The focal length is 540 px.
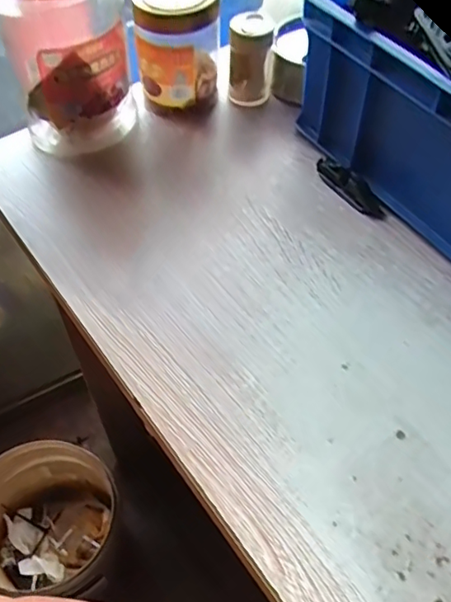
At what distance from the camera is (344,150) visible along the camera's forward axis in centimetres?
55.3

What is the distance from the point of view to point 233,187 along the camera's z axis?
21.64 inches

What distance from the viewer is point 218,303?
1.489ft

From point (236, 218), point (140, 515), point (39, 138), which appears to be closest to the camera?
point (236, 218)

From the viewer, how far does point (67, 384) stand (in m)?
1.183

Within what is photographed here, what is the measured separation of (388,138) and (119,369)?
30.2 centimetres

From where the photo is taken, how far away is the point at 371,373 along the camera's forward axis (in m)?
0.414

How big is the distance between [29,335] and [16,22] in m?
0.998

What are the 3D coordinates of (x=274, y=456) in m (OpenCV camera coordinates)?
(0.034, 0.110, 0.371)

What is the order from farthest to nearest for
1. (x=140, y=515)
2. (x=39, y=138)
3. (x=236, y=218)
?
(x=140, y=515) → (x=39, y=138) → (x=236, y=218)

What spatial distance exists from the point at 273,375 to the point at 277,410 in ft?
0.100

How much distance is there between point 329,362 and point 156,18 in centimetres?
36.6

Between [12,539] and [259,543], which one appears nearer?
[259,543]

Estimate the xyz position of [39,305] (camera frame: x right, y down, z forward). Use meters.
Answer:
(-0.489, 0.014, 1.410)

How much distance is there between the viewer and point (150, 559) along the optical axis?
0.823 m

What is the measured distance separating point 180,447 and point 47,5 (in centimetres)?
41.8

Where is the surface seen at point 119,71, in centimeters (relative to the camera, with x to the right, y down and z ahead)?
(-10.4, -21.9, 56.4)

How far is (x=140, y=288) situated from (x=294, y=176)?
19.7cm

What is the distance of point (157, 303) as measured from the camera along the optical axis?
45.9 cm

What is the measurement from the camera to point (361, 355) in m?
0.424

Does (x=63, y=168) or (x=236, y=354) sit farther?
(x=63, y=168)

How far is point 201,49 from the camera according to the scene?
1.946 ft

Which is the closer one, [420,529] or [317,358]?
[420,529]
